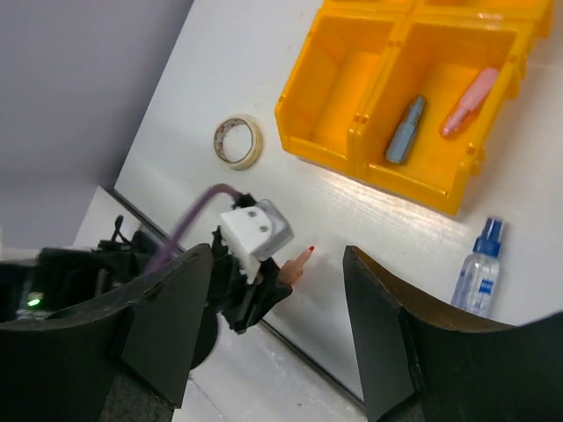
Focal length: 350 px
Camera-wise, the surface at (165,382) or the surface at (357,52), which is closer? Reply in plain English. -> Of the surface at (357,52) and the surface at (165,382), the one nearer the lens is the surface at (165,382).
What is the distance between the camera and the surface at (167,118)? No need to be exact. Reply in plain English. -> The surface at (167,118) sits 0.69 metres from the camera.
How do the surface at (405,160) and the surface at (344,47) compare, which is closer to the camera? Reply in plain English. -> In the depth comparison of the surface at (405,160) and the surface at (344,47), the closer one is the surface at (405,160).
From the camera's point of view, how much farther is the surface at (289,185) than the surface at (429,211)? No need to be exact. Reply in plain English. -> The range offset of the surface at (289,185) beyond the surface at (429,211) is 0.11 metres.
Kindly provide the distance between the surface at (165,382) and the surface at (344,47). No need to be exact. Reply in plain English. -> Measured in 3D, the distance from the surface at (165,382) to the surface at (344,47) is 0.48 metres.
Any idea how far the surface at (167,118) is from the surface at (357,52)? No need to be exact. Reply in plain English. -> The surface at (167,118) and the surface at (357,52) are 0.40 metres apart.
